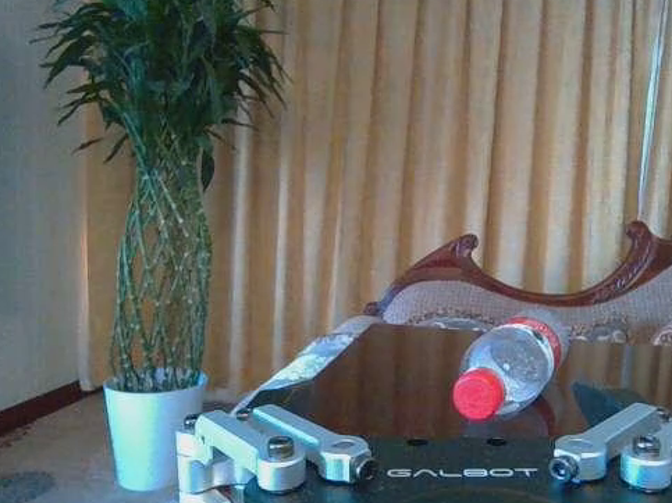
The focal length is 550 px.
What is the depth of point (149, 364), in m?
1.940
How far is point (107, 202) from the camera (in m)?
2.531
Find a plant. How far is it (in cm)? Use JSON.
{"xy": [171, 56], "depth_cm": 170.0}
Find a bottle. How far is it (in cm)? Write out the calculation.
Position in the image: (508, 364)
Edges: (480, 336), (538, 394)
Apparent size = √((538 − 480)² + (394 − 336)²) = 82 px
True size ≈ 6.3 cm
Distance = focal length × true size ÷ apparent size = 550 × 6.3 ÷ 82 = 42.3 cm
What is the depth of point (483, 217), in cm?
236.9
